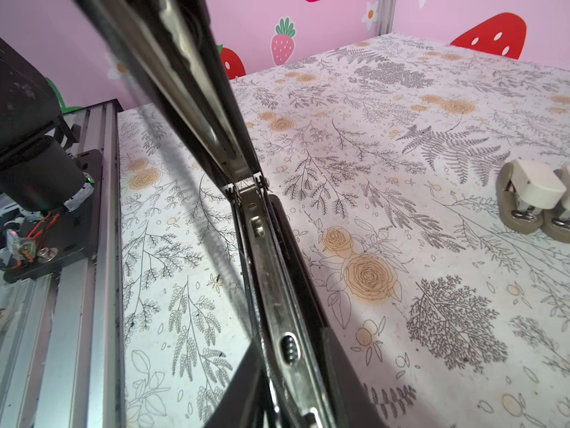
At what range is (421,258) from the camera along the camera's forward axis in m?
0.194

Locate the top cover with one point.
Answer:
[177, 74]

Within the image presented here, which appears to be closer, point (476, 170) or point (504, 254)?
point (504, 254)

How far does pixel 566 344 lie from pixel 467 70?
0.458 meters

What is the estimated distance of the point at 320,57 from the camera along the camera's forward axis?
22.15 inches

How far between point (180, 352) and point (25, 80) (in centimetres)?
25.6

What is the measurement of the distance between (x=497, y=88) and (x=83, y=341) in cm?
59.6

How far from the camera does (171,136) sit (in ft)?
1.261

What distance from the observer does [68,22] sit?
42.1cm

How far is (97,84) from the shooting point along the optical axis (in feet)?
1.592

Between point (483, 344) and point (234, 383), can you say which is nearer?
point (234, 383)

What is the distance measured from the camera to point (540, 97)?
0.336 m

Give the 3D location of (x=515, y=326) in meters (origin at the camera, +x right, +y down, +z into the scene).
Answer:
(0.152, 0.069, 0.153)

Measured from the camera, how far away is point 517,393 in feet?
0.435

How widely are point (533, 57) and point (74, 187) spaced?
77.7 cm

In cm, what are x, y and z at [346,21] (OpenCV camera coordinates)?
(16.8, -48.8, 62.9)

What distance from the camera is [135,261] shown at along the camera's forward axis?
23.0 cm

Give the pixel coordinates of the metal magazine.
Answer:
[270,273]

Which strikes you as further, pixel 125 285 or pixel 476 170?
pixel 476 170
